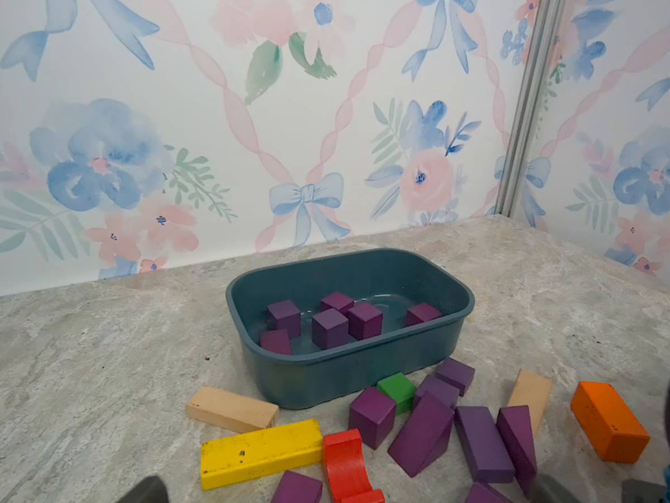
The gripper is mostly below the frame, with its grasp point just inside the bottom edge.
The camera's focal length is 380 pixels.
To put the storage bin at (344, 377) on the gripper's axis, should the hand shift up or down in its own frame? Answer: Down.
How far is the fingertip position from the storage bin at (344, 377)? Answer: 23.7 centimetres.
